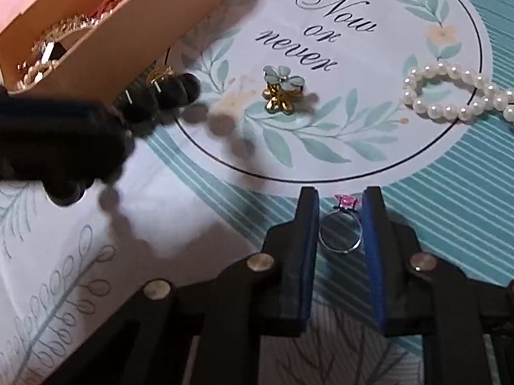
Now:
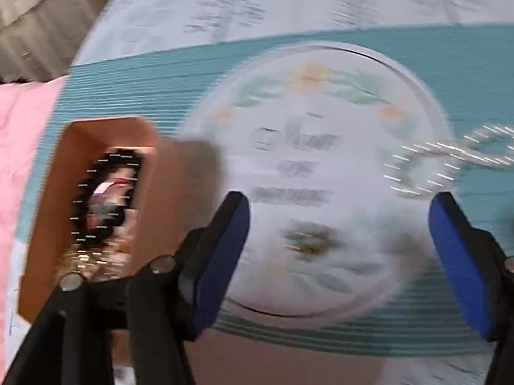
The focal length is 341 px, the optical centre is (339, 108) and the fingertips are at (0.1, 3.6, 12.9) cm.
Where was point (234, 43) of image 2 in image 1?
out of view
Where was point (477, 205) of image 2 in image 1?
[477, 157]
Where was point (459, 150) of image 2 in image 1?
[492, 92]
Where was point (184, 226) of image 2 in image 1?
[185, 37]
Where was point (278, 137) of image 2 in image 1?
[322, 5]
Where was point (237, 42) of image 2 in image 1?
out of view
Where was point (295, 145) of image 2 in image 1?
[334, 18]
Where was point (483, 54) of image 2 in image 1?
out of view
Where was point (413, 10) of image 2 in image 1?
out of view
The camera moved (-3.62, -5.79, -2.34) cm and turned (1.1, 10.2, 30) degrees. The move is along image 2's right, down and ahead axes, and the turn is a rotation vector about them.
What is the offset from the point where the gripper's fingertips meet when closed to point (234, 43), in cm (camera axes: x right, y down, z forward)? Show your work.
In image 1: out of view, so can't triangulate
Depth by eye ≈ 28.7 cm
Right of the camera ≈ -9.3 cm
Down from the camera ≈ -5.7 cm
Offset = (right, down, depth) − fingertips = (-9.3, -5.7, 28.7) − (0.1, 3.6, 12.9) = (-9.4, -9.3, 15.8) cm
Would the fingertips close on that exact spot? no
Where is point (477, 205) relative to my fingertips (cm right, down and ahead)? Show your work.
In image 1: (477, 157)
Lens distortion: too large to triangulate
Depth by eye ≈ 17.8 cm
Right of the camera ≈ 7.9 cm
Down from the camera ≈ 5.6 cm
Offset = (right, down, depth) − fingertips = (7.9, 5.6, 17.8) − (0.1, 3.6, 12.9) = (7.8, 2.0, 4.9) cm
Would the fingertips close on that exact spot? no
